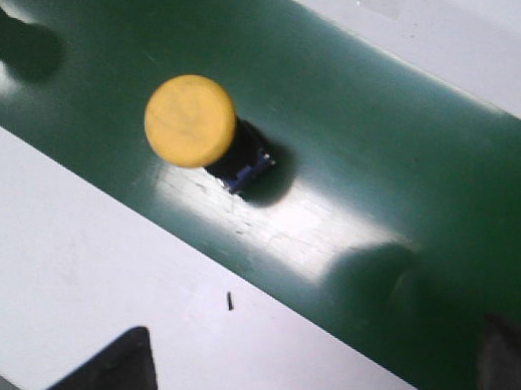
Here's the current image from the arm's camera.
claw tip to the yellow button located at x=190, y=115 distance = 105 mm
